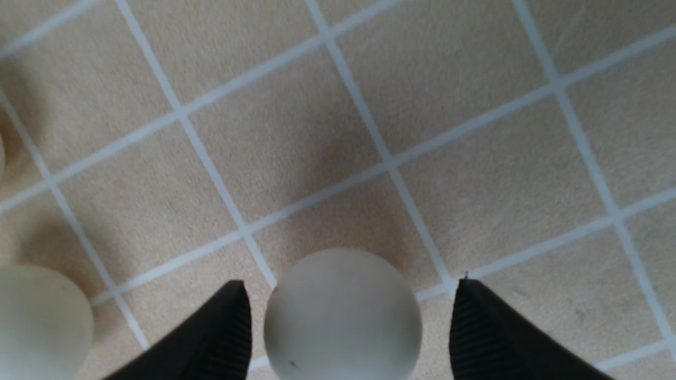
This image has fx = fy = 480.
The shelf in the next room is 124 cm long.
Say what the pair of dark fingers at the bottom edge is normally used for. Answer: They are gripper fingers, normally used for grasping and holding objects.
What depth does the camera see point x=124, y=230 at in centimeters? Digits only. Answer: 14.5
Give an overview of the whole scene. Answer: A camera looks down on a tan tiled surface crossed by pale grid lines. A pale, rounded object sits between two dark gripper fingers at the bottom, and similar pale objects are partly visible at the left edge. The rest of the surface is mostly empty.
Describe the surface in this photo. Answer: It is a flat tan or beige tiled surface with a grid of pale lines.
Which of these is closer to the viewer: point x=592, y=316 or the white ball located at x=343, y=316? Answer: white ball located at x=343, y=316
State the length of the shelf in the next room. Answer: 124 cm
